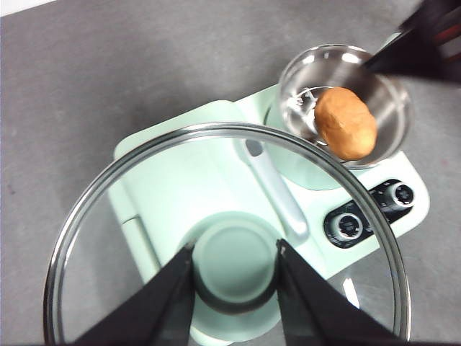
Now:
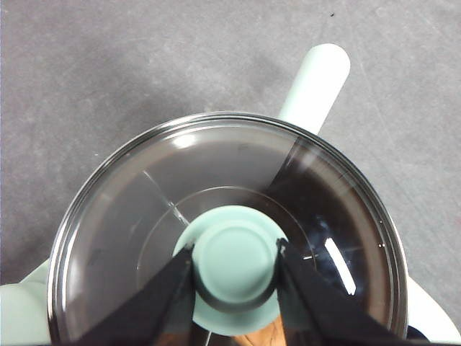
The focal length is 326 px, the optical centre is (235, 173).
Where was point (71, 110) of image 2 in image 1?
[236, 40]
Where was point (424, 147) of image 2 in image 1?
[435, 117]
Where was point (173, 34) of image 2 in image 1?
[301, 13]
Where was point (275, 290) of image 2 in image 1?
moved
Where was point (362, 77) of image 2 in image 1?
hidden
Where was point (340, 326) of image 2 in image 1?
on the gripper
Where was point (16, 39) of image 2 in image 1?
out of view
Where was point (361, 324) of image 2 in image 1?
on the gripper
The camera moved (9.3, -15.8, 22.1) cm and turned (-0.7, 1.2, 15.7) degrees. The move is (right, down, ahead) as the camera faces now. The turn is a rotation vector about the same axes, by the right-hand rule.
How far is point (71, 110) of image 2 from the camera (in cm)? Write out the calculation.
In image 1: (236, 40)
Lens distortion: small
Corrected for the turn = (236, 40) rotated by (0.7, -1.2, -15.7) degrees = (192, 41)
Shift in x = 192 - 71 = 121 px
Pixels from centre = 192 - 235 = -43 px
Depth = (focal length * move right - pixels from centre * move ahead) / shift = (326 * 9.3 - (-43) * 22.1) / 121 = (3031.8 - (-950.3)) / 121 = 3982.1 / 121 = 32.9 cm
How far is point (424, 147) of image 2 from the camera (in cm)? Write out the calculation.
In image 1: (435, 117)
Lens distortion: small
Corrected for the turn = (435, 117) rotated by (0.7, -1.2, -15.7) degrees = (404, 63)
Shift in y = 63 - 147 = -84 px
Pixels from centre = 63 - 173 = -110 px
Depth = (focal length * move down - pixels from centre * move ahead) / shift = (326 * (-15.8) - (-110) * 22.1) / (-84) = (-5150.8 - (-2431)) / (-84) = -2719.8 / (-84) = 32.4 cm
